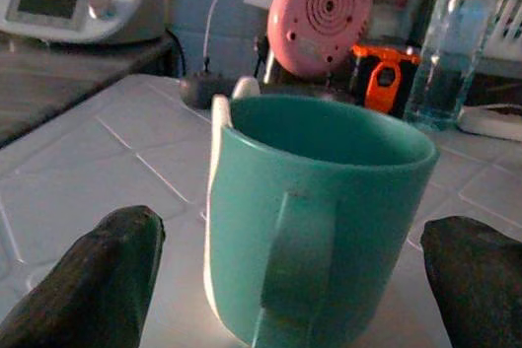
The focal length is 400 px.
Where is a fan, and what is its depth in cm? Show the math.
Pixel: (320, 12)
Endpoints: (267, 26), (364, 26)
Span in pixels = 364 - 267 = 97 px
Real span ≈ 12.9 cm
Distance from the camera = focal length × real span / span in pixels = 400 × 12.9 / 97 = 53.2 cm
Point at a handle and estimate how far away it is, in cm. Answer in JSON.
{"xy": [300, 258], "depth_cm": 9.3}
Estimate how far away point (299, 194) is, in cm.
11.3
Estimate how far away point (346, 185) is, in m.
0.112
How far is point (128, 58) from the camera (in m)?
0.637
